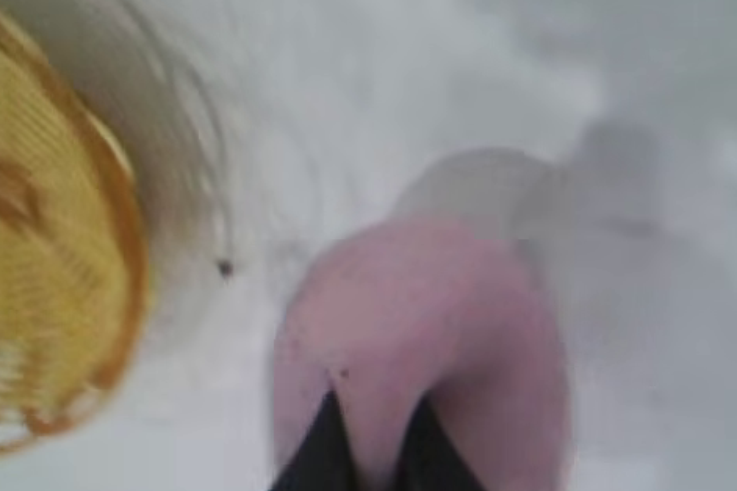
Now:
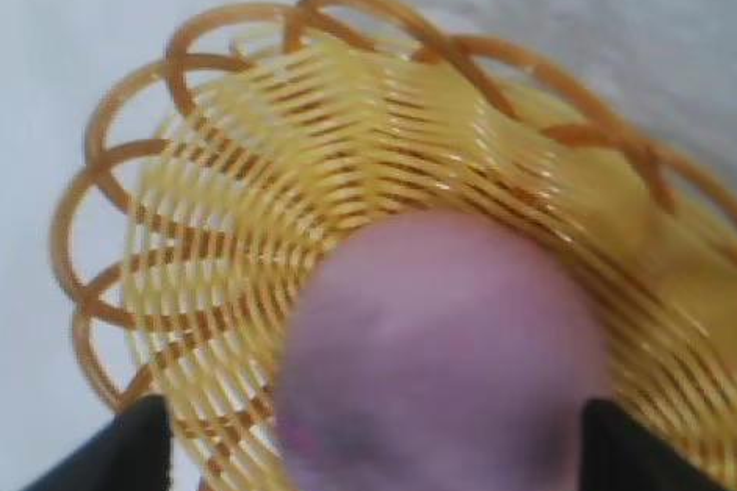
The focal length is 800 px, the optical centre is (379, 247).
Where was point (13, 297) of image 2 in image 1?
out of view
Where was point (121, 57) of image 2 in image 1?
out of view
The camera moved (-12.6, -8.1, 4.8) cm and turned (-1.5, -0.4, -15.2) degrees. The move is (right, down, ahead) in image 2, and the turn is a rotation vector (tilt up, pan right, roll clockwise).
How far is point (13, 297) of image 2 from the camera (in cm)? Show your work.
Same point in image 1: out of view, so can't triangulate
Depth ≈ 22.5 cm
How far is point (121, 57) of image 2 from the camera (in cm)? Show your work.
Same point in image 1: out of view, so can't triangulate
Depth ≈ 19.5 cm
